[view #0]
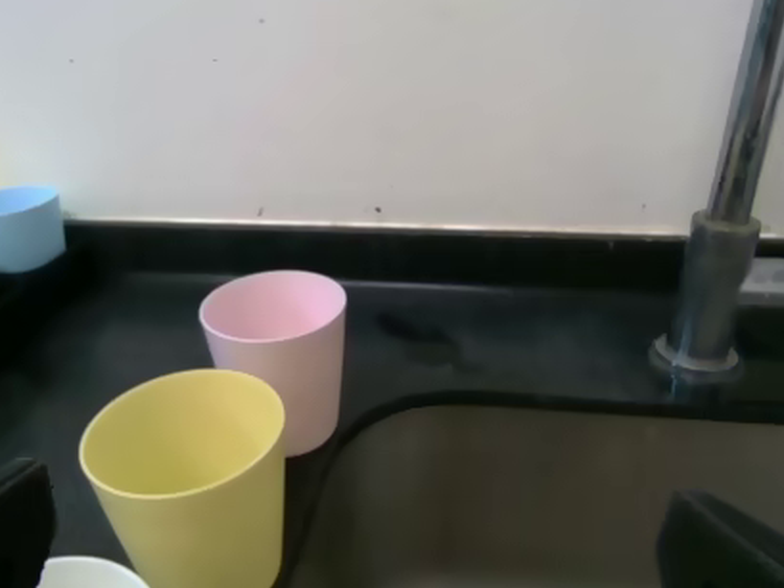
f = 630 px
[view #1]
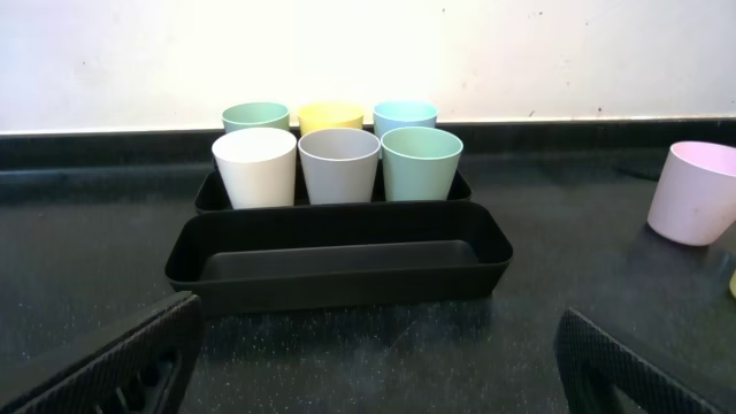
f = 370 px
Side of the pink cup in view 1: right.
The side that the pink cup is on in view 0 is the left.
